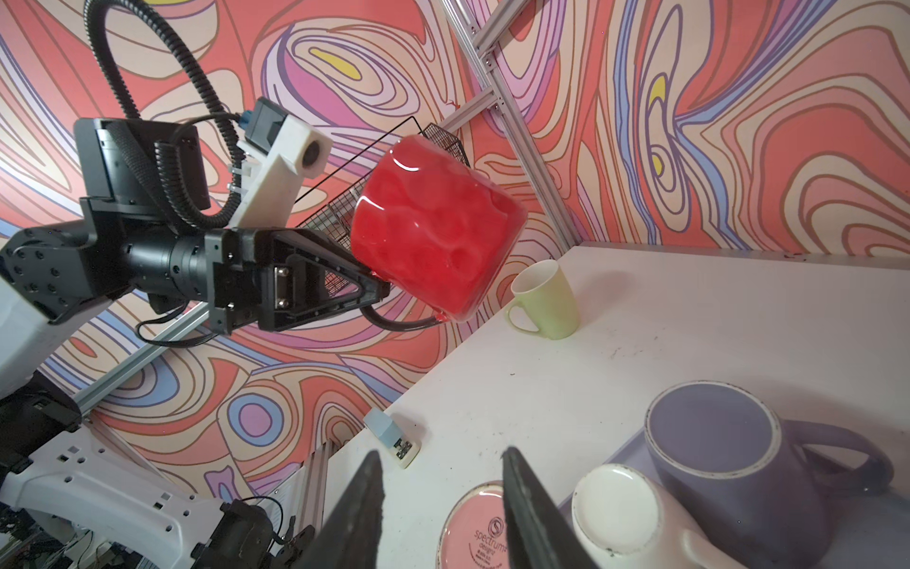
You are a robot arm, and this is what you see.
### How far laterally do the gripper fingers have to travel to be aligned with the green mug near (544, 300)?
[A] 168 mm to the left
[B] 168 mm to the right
[B] 168 mm to the right

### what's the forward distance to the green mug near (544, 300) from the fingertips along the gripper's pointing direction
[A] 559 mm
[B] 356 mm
[B] 356 mm

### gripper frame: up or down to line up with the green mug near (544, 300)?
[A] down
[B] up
[A] down

